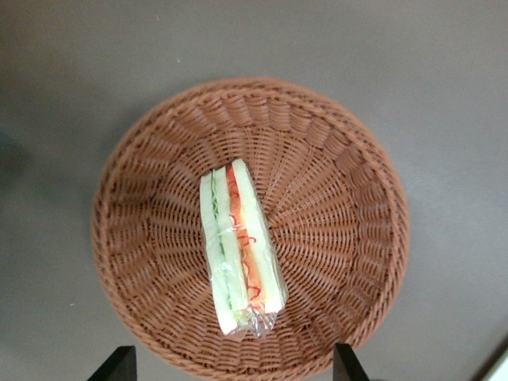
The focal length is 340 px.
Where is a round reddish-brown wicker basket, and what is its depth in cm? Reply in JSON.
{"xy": [331, 194], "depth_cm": 34.6}
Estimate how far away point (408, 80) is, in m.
0.342
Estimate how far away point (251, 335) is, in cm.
37.4
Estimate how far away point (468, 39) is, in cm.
33.5
